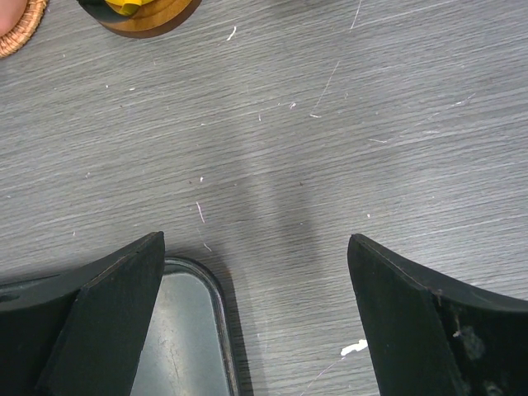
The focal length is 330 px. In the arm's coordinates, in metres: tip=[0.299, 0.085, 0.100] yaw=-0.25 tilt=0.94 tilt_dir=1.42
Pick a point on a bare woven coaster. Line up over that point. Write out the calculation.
Bare woven coaster: at (19, 37)
Where the gripper would land: (273, 233)
Offset right in the image ~ -0.202 m
Offset up in the image ~ 0.158 m
Image right, in the arm's axes = (cos(yaw), sin(yaw)) = (cos(-0.25), sin(-0.25)) = (0.969, -0.247)
Image up, in the arm's axes = (-sin(yaw), cos(yaw)) = (0.247, 0.969)
Move = offset right * image right + offset up * image up = -0.202 * (0.969, -0.247) + 0.158 * (0.247, 0.969) = (-0.157, 0.203) m
Target = tip + move = (0.299, 0.085) + (-0.157, 0.203) = (0.142, 0.288) m
Distance to move = sqrt((-0.157)**2 + 0.203**2) = 0.257 m
Lined up before moving (within 0.02 m)? 0.257 >= 0.02, so no
